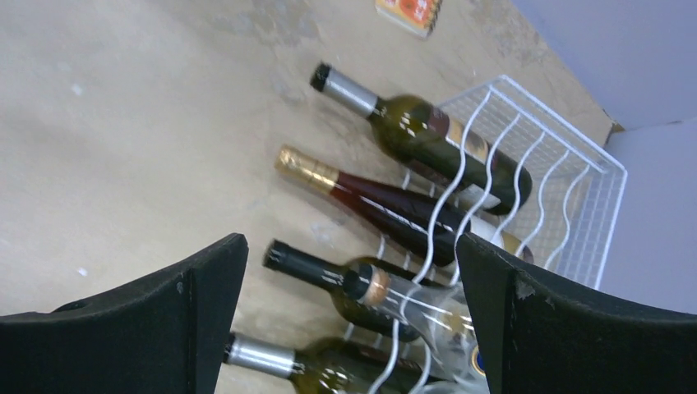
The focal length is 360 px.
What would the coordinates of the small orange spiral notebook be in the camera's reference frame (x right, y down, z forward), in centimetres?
(8.3, -23.0, 45.9)
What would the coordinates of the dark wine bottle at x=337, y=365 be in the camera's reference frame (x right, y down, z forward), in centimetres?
(-1.7, 15.8, 34.5)
